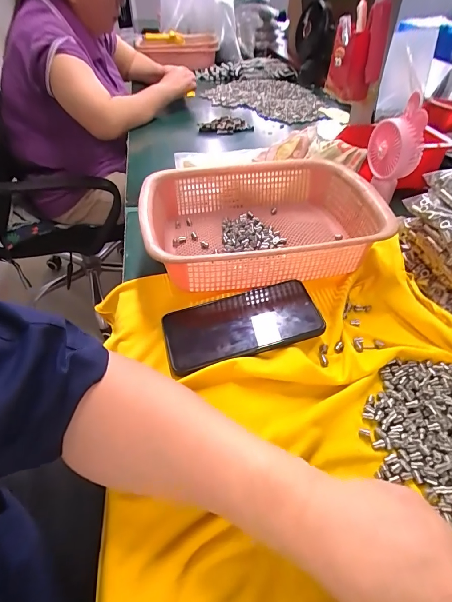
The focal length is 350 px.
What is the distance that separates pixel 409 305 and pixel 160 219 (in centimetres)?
34.6

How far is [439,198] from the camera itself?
402mm

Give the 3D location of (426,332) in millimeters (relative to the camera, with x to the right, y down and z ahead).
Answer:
(214, 33, 372)

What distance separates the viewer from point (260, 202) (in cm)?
54.9

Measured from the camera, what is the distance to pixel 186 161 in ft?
2.33

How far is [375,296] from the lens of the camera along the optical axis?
41.6 cm

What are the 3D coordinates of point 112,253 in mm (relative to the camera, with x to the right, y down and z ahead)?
(-531, -224, 1642)

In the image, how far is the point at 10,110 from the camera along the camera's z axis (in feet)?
2.91

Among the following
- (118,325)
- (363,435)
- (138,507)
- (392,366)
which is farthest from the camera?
(118,325)

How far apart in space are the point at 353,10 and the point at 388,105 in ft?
0.67

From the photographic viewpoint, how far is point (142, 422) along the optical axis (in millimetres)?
246

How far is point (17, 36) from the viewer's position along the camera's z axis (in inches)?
31.54

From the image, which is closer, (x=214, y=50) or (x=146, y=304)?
(x=146, y=304)

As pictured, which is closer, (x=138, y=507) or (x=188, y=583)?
(x=188, y=583)

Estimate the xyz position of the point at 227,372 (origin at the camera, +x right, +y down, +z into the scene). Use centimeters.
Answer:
(0.1, 6.9, 33.8)

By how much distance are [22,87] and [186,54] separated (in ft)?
2.06

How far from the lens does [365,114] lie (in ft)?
2.10

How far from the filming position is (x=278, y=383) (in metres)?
0.34

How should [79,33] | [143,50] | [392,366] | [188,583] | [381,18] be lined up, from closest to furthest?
1. [188,583]
2. [392,366]
3. [381,18]
4. [79,33]
5. [143,50]

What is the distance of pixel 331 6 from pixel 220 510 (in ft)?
4.39

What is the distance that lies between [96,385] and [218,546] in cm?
14.2

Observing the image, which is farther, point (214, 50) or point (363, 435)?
point (214, 50)

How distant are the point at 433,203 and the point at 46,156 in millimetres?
963
